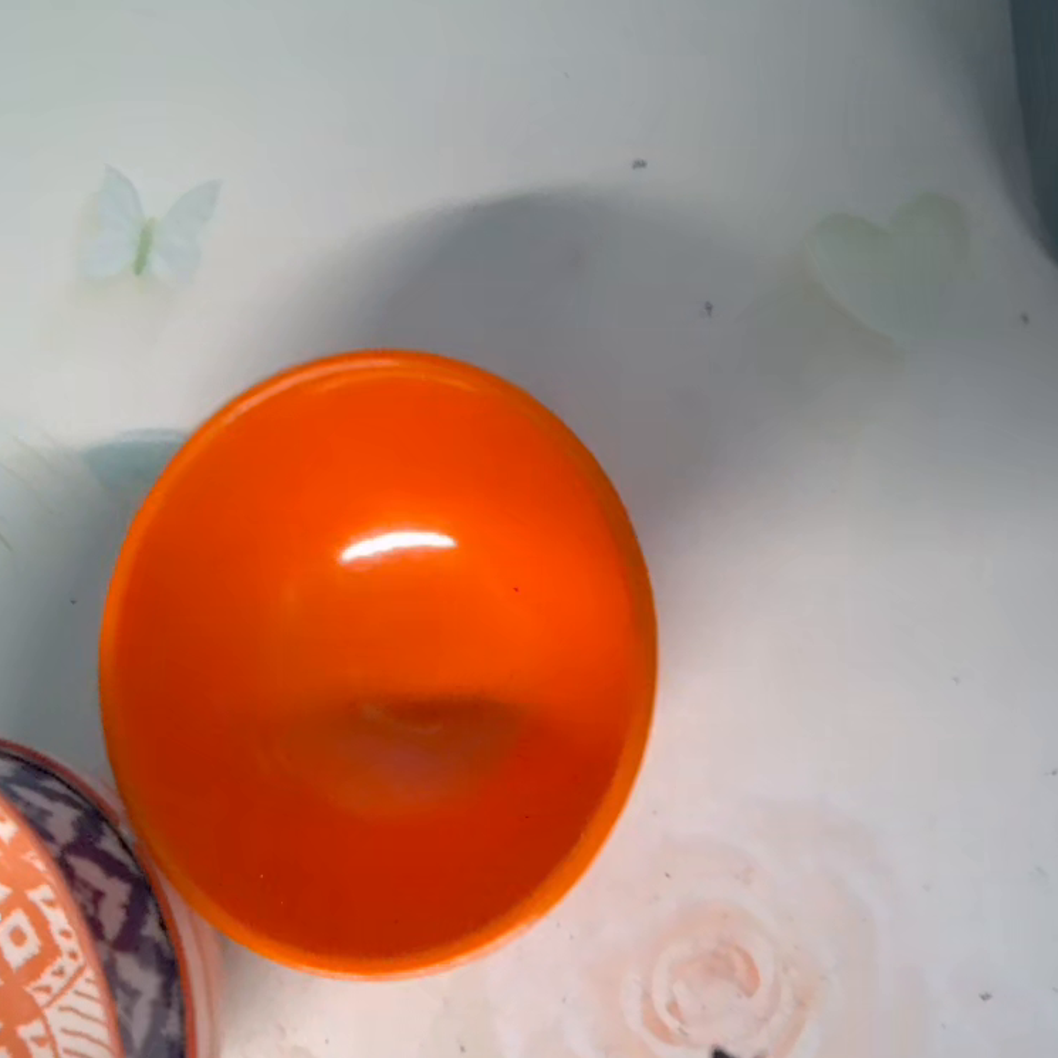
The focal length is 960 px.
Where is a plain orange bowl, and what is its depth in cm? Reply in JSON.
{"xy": [381, 656], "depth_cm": 23.1}
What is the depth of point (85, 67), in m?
0.29
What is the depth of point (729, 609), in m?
0.22
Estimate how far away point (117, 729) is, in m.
0.20
